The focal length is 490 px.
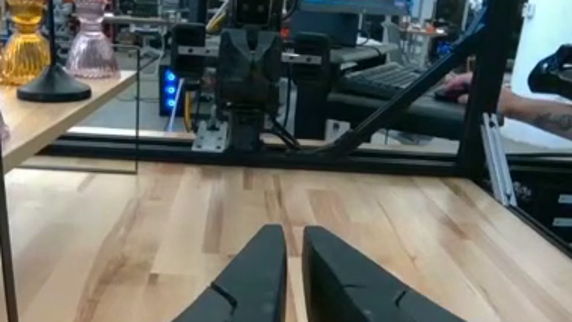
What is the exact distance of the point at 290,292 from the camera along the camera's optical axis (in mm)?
361

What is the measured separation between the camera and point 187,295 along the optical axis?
342mm

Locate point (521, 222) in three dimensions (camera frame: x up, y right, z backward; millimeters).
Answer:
(-62, 235, -506)

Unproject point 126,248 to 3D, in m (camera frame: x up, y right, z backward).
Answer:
(-0.071, -0.130, -0.387)

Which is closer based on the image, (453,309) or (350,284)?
(350,284)

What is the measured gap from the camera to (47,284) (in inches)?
13.22

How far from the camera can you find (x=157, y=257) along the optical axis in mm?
382

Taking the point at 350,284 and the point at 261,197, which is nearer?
the point at 350,284

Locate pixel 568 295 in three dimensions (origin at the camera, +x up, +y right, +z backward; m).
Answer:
(-0.106, 0.221, -0.399)

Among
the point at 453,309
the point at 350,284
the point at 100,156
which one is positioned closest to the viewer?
the point at 350,284

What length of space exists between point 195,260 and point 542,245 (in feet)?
1.044

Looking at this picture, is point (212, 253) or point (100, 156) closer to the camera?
point (212, 253)

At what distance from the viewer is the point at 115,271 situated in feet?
1.180

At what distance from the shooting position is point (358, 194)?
0.524 metres

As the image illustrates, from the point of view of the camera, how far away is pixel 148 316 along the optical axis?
0.320 meters

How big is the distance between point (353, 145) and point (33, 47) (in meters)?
0.410

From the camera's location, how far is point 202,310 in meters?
0.067

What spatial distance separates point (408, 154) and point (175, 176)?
302 millimetres

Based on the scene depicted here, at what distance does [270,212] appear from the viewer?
467mm

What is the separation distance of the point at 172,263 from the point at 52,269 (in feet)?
0.294

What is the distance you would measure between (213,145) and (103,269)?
0.841 feet

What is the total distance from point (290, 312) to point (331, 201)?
0.178 metres

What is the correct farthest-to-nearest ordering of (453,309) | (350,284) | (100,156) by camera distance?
(100,156) > (453,309) > (350,284)
